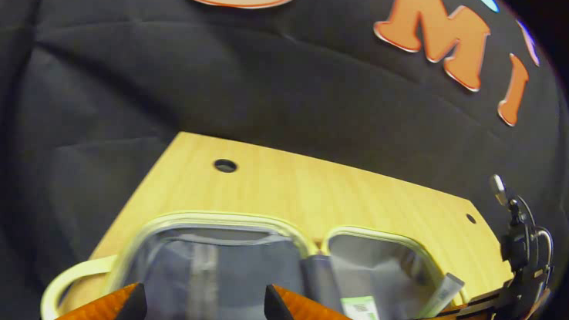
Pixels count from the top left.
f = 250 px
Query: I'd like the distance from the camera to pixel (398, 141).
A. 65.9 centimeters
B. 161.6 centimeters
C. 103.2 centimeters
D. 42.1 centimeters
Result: A
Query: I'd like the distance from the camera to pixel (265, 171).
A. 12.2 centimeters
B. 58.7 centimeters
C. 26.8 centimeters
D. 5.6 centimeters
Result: B
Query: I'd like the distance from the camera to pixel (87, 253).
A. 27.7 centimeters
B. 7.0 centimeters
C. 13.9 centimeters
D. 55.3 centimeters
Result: D
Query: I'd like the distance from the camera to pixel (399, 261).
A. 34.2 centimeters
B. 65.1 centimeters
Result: A
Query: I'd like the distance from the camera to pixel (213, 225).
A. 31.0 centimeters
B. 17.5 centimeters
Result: A
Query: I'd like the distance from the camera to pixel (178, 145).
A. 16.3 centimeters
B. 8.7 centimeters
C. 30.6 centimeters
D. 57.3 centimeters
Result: D
